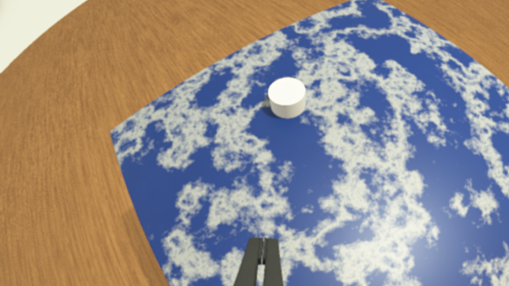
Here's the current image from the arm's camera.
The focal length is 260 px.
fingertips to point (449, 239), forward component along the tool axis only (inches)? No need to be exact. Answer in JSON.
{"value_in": 4}
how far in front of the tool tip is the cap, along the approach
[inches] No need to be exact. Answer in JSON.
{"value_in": 10}
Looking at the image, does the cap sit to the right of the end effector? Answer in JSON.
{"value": true}
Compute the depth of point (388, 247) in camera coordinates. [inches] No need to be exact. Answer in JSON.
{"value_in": 11}
